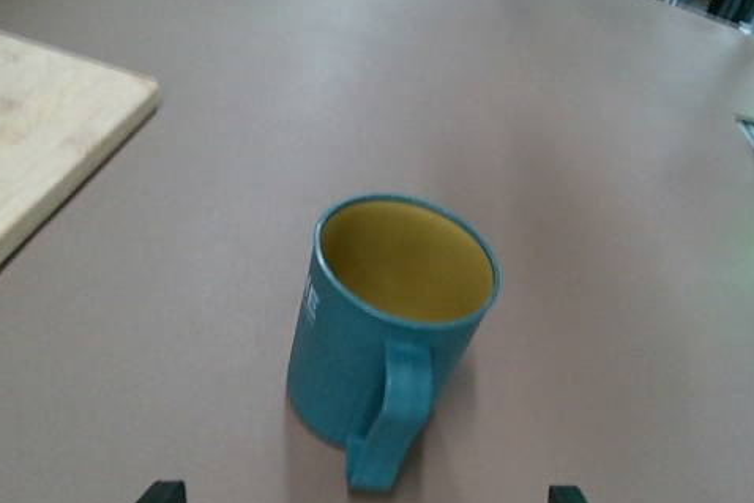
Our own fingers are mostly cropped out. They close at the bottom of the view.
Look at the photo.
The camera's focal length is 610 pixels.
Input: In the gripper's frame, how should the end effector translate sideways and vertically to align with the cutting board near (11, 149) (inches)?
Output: 8.6 in to the left; 4.4 in up.
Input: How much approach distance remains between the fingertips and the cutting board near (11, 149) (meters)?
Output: Roughly 0.196 m.
